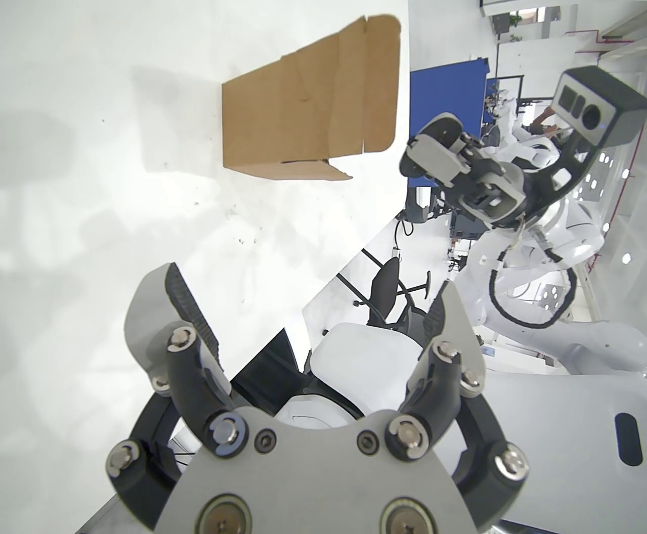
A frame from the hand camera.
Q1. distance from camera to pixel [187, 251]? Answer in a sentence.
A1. Seen from the camera, pixel [187, 251] lies at a depth of 23.6 centimeters.

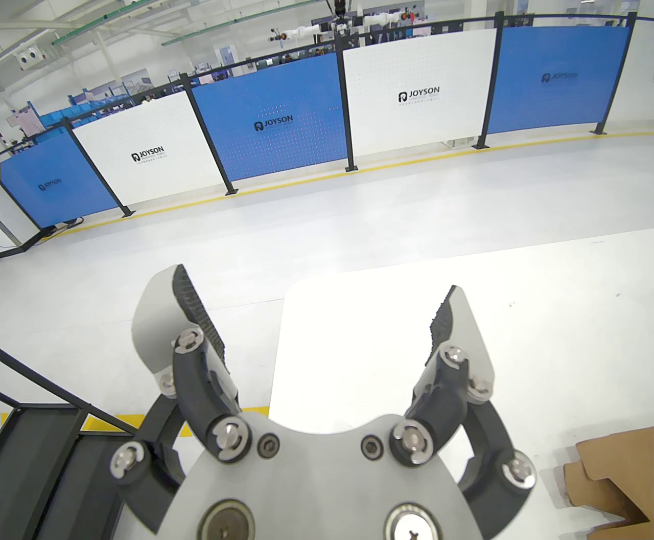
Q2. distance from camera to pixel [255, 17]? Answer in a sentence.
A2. Seen from the camera, pixel [255, 17] lies at a depth of 367.7 centimeters.

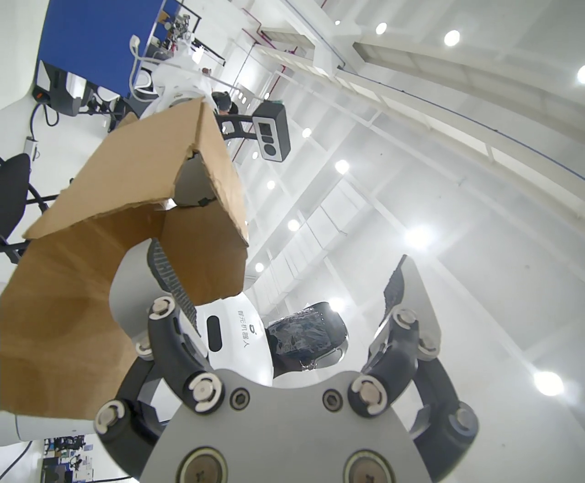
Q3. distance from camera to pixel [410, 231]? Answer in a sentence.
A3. Seen from the camera, pixel [410, 231] lies at a depth of 512.5 centimeters.

